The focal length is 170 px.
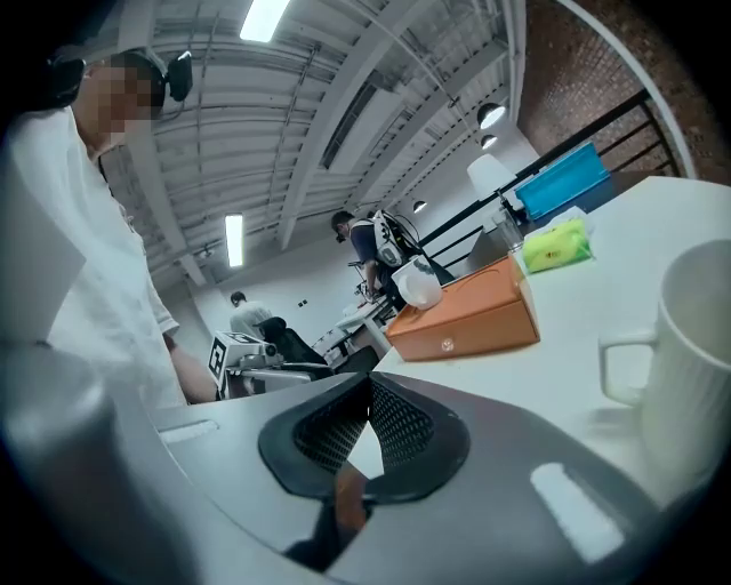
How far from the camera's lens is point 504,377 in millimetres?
151

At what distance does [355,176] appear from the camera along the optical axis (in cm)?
359.7

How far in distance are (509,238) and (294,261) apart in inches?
178.77

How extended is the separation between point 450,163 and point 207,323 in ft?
22.81

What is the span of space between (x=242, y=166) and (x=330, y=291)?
337.6 centimetres

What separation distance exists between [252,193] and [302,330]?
2.97 meters

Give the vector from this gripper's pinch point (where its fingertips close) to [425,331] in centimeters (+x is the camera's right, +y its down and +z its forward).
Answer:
(10.4, 2.0, 15.4)

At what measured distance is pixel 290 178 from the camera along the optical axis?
2.54 meters

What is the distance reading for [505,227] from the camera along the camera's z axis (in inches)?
17.21

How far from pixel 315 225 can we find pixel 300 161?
247.7 cm

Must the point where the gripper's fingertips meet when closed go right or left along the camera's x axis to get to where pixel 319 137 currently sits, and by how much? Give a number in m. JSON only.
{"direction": "left", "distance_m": 0.578}

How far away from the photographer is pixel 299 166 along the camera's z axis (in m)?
2.27

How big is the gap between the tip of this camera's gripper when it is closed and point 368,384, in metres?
0.01

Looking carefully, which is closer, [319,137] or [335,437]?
[335,437]

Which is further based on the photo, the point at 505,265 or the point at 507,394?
the point at 505,265

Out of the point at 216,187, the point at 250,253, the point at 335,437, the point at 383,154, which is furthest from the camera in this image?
the point at 250,253

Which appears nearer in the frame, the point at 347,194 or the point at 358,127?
the point at 358,127

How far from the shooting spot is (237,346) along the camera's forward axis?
194 mm

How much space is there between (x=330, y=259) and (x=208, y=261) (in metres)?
3.05

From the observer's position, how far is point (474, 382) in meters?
0.18

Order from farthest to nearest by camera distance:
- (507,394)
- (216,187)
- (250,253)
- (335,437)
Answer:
1. (250,253)
2. (216,187)
3. (507,394)
4. (335,437)

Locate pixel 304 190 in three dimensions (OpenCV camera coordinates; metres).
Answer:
(-1.015, -1.627, 2.636)

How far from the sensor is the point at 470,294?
23.9 centimetres

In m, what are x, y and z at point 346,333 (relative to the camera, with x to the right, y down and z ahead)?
(-0.177, 0.475, 1.703)

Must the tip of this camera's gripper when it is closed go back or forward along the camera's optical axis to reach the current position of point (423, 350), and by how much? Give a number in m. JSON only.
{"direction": "forward", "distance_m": 0.175}

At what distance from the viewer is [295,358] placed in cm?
126.9

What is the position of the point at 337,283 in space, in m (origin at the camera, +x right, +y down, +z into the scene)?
(-0.734, -0.058, 4.708)
